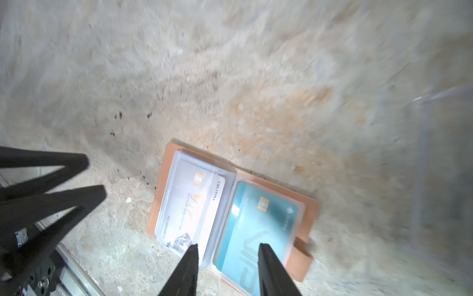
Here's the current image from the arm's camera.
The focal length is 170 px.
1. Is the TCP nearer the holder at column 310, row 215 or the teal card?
the teal card
